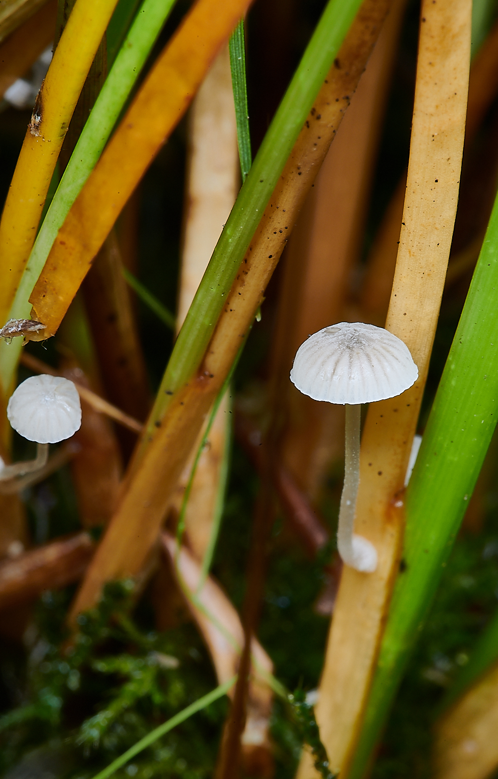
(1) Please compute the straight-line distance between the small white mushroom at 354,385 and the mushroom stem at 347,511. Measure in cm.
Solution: 1.0
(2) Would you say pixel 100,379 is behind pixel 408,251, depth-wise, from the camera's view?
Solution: yes
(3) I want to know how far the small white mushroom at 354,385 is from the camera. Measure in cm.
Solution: 4.4
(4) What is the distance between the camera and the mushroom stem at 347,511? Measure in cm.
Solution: 4.9
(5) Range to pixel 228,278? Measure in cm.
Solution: 4.6
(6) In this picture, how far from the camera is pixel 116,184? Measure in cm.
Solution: 4.3
